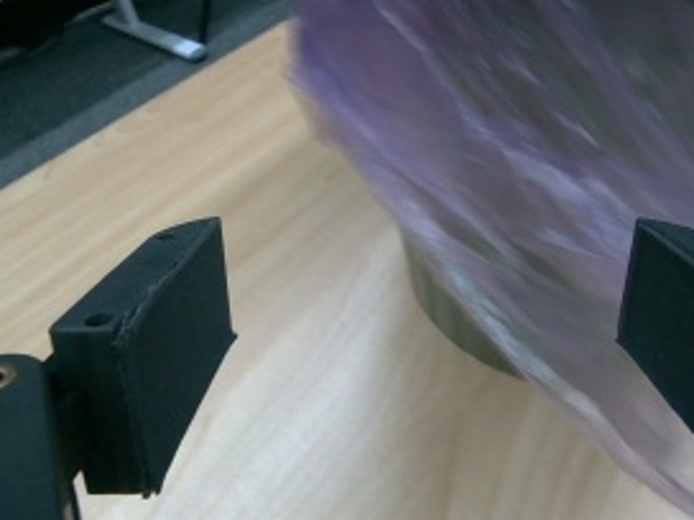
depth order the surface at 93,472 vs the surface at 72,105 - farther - The surface at 72,105.
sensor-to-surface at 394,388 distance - 10.2 inches.
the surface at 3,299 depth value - 12.7 inches.
